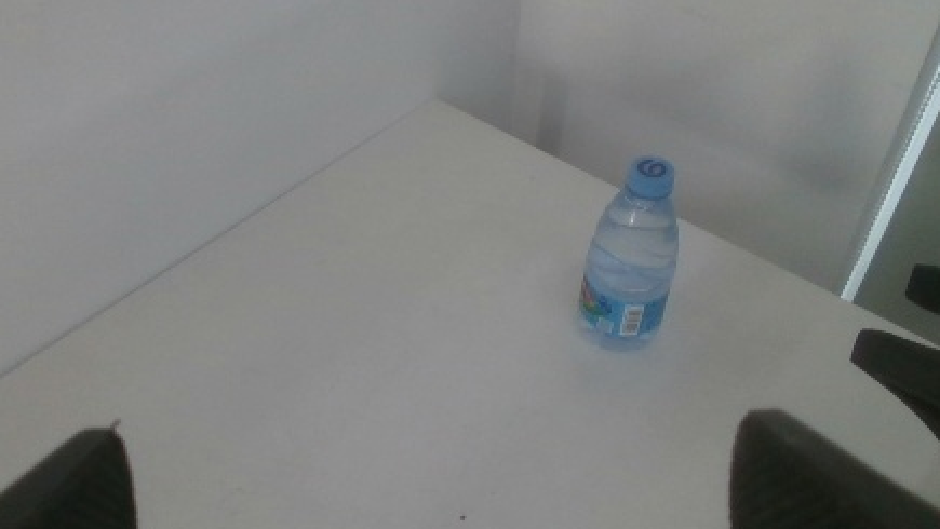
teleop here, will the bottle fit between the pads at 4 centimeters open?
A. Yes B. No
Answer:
B
